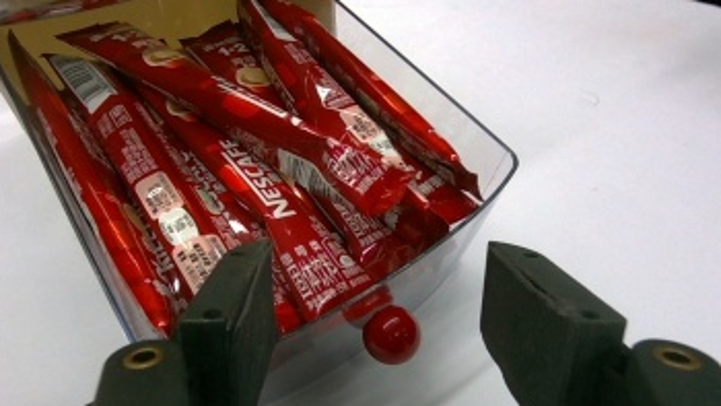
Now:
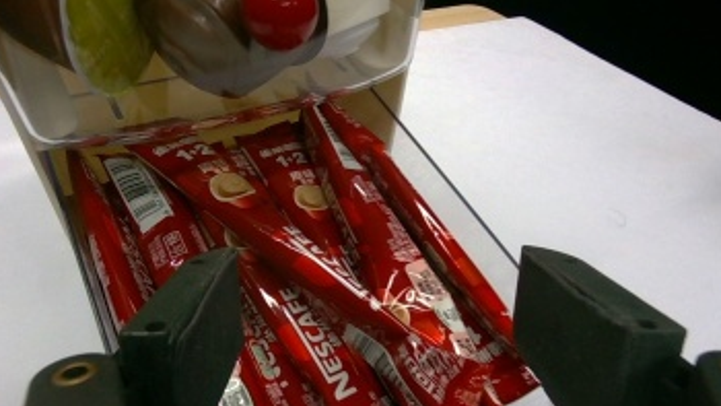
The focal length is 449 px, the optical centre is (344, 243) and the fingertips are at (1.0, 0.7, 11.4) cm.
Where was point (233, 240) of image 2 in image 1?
[175, 107]
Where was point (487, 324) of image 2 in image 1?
[425, 155]
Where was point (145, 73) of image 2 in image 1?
out of view
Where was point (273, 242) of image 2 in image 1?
[202, 91]
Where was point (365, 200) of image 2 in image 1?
[297, 62]
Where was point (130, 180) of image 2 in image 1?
[75, 71]
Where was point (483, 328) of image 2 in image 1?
[423, 163]
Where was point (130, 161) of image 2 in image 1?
[75, 57]
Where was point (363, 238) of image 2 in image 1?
[298, 95]
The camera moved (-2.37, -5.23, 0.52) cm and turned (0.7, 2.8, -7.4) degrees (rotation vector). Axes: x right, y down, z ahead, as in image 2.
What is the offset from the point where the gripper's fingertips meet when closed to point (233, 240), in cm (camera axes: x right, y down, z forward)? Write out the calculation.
In image 1: (175, 107)
Lens distortion: small
With the camera's turn undone = (175, 107) rotated by (-0.7, -2.8, 7.4) degrees = (169, 88)
Parallax in y = 88 - 240 = -152 px
Pixels from centre = 88 - 243 = -155 px
Depth = (focal length * move down - pixels from centre * move ahead) / parallax = (449 * (-5.23) - (-155) * 0.52) / (-152) = (-2348.27 - (-80.6)) / (-152) = -2267.67 / (-152) = 14.9 cm
Right of the camera = (x - centre x) * depth / focal length = (233 - 344) * 14.9 / 449 = -3.7 cm
Down from the camera = (y - centre y) * depth / focal length = (240 - 243) * 14.9 / 449 = -0.1 cm
From the fingertips = (right, down, depth) - fingertips = (-3.7, -0.1, 14.9) - (1.0, 0.7, 11.4) = (-4.7, -0.8, 3.5) cm
Would closing now pinch that exact spot? no
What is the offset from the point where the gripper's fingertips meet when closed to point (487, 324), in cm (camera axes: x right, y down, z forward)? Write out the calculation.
In image 1: (425, 155)
Lens distortion: small
With the camera's turn undone = (425, 155) rotated by (-0.7, -2.8, 7.4) degrees = (413, 171)
Parallax in y = 171 - 324 = -153 px
Pixels from centre = 171 - 243 = -72 px
Depth = (focal length * move down - pixels from centre * move ahead) / parallax = (449 * (-5.23) - (-72) * 0.52) / (-153) = (-2348.27 - (-37.44)) / (-153) = -2310.83 / (-153) = 15.1 cm
Right of the camera = (x - centre x) * depth / focal length = (487 - 344) * 15.1 / 449 = 4.8 cm
Down from the camera = (y - centre y) * depth / focal length = (324 - 243) * 15.1 / 449 = 2.7 cm
From the fingertips = (right, down, depth) - fingertips = (4.8, 2.7, 15.1) - (1.0, 0.7, 11.4) = (3.8, 2.0, 3.7) cm
Would closing now pinch that exact spot? no
